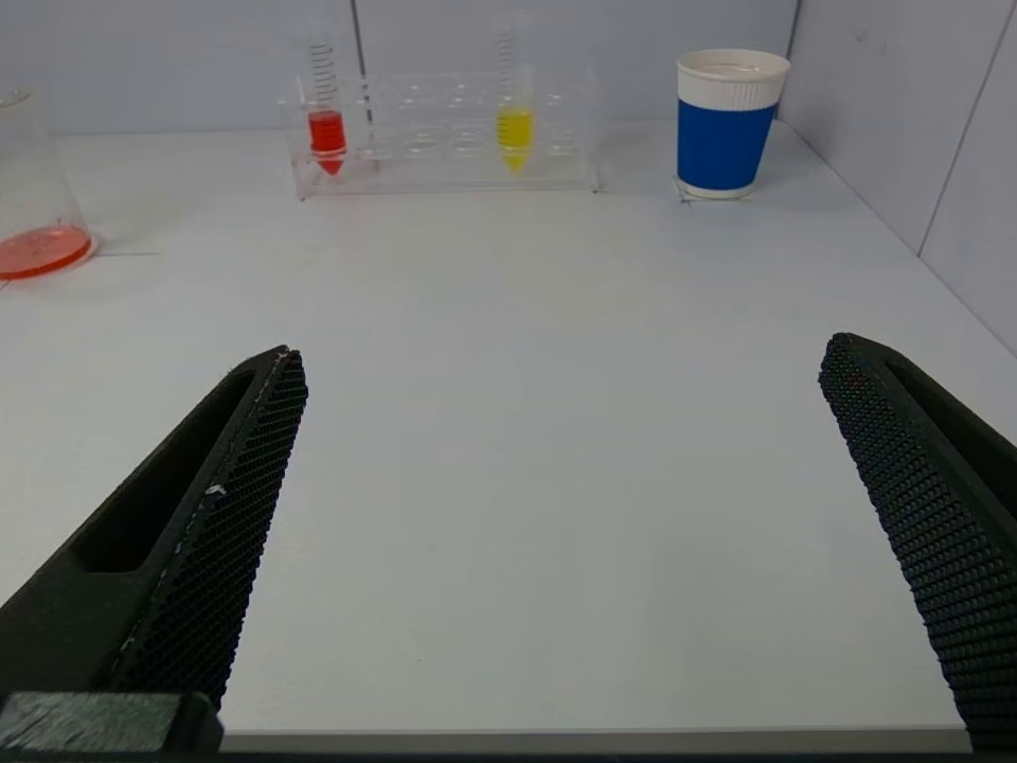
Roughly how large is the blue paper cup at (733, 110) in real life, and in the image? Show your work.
Real span ≈ 11.2 cm
Edges: (733, 49), (733, 197)
Span in pixels = 197 − 49 = 148 px
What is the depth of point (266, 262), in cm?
46.5
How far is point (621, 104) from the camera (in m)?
0.669
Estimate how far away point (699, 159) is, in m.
0.503
